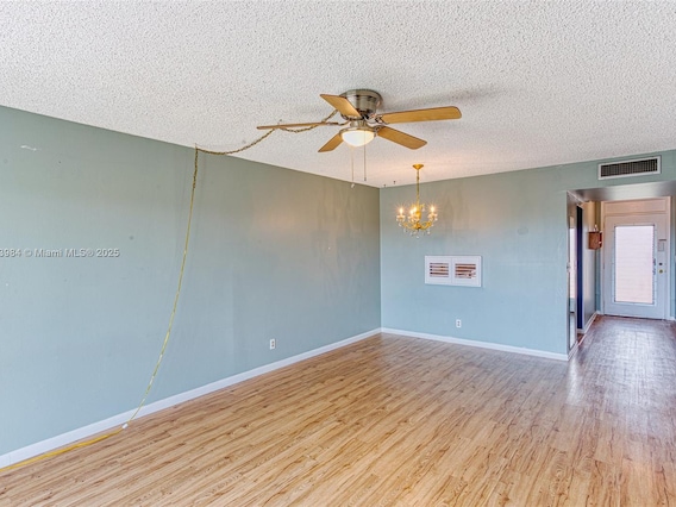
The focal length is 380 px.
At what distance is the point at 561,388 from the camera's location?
3.96 meters

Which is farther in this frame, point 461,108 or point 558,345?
point 558,345

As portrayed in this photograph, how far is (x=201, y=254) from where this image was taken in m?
3.99

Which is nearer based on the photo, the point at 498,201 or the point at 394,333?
the point at 498,201

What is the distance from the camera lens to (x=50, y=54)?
2.05m

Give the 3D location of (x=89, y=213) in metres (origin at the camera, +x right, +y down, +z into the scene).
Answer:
(-2.04, -0.33, 3.23)

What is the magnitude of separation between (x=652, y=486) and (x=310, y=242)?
4.06m

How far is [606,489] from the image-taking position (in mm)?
2320

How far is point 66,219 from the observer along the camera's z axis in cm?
309

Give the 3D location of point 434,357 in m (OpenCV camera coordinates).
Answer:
(1.30, 1.39, 5.10)

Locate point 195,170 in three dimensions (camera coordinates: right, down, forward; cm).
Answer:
(-144, -84, 394)

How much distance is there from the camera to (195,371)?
12.9 feet

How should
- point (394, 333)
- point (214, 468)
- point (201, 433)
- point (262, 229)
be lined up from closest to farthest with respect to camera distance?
point (214, 468)
point (201, 433)
point (262, 229)
point (394, 333)

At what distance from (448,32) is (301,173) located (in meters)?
3.43

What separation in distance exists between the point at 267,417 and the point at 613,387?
3.56m

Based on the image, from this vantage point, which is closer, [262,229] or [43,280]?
[43,280]

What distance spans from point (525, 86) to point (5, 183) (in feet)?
11.9

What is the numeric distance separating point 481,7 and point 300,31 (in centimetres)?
83

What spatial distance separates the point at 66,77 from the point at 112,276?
163cm

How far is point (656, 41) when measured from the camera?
1.88 m

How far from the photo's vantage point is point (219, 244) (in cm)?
415

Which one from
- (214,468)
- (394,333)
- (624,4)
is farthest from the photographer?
(394,333)

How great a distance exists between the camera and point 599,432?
3016mm
